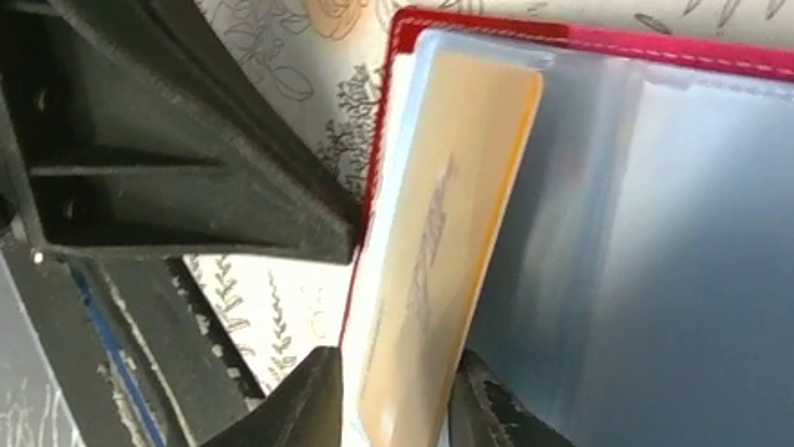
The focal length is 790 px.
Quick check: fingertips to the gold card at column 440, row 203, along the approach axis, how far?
1 inch.

